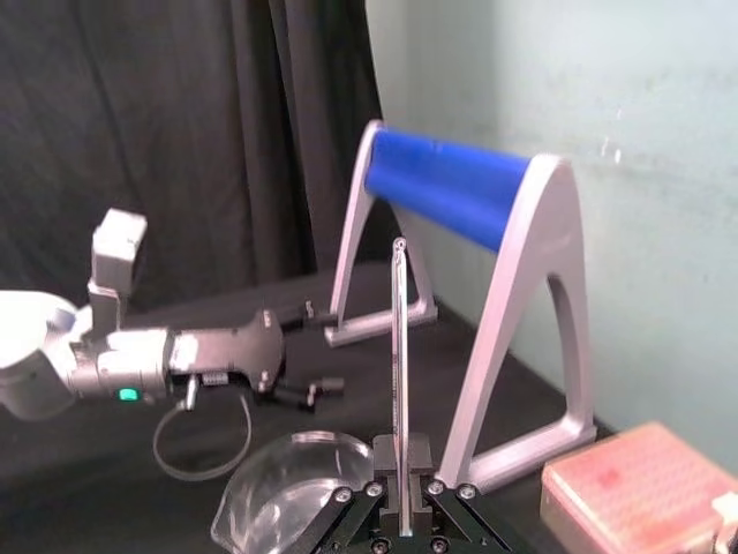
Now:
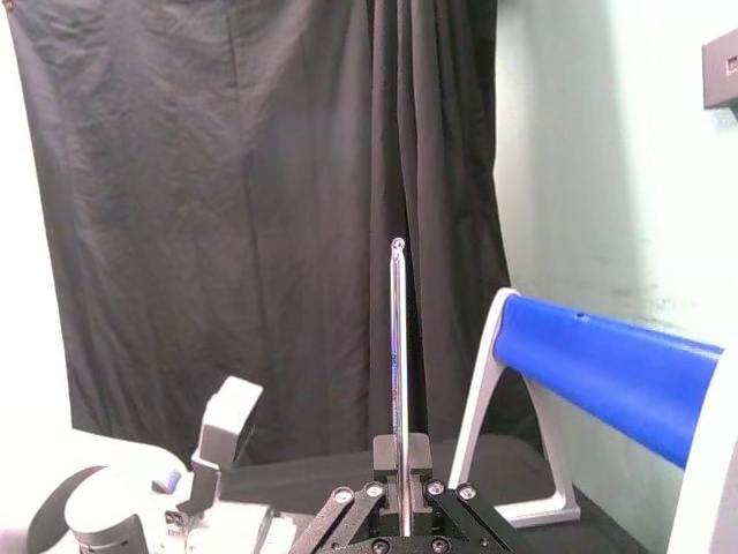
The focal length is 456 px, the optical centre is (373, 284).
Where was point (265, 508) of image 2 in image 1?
[166, 330]
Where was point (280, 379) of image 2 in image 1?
[158, 235]
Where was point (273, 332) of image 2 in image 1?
[142, 185]
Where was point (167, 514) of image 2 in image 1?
[71, 344]
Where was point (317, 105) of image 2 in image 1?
out of view
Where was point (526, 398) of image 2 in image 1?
[400, 233]
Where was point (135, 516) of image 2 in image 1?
[38, 351]
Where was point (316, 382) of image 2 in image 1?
[198, 234]
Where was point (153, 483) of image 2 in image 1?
[49, 323]
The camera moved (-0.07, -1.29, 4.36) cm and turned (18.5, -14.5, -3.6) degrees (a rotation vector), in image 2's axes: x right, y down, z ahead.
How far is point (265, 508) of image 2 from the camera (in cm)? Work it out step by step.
In image 1: (166, 330)
Lens distortion: small
Without the rotation = (166, 330) rotated by (-18.5, 14.5, 3.6) degrees = (276, 469)
Parallax in y = 469 - 508 = -39 px
Pixels from centre = 469 - 284 = 185 px
Depth = (focal length · move down - pixels from centre · move ahead) / parallax = (456 · (-1.29) - 185 · 4.36) / (-39) = (-588.24 - 806.6) / (-39) = -1394.84 / (-39) = 35.8 cm
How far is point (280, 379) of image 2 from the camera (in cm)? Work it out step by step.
In image 1: (158, 235)
Lens distortion: small
Without the rotation = (158, 235) rotated by (-18.5, 14.5, 3.6) degrees = (284, 373)
Parallax in y = 373 - 379 = -6 px, too small to triangulate
Depth by eye ≈ 127.9 cm
